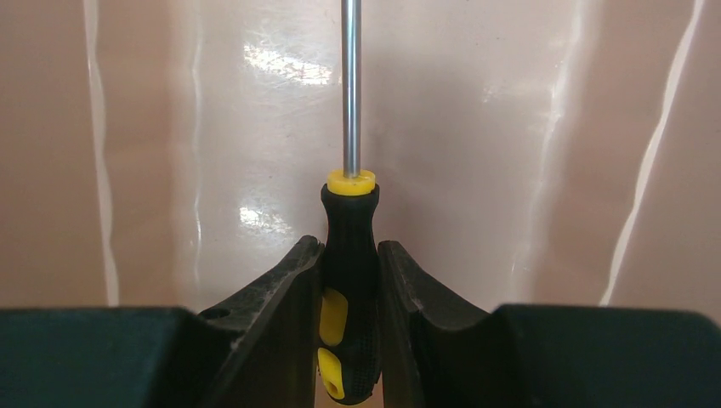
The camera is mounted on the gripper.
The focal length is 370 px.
distance, fingertips to the small thin-metal screwdriver near (349, 221): 1.2in
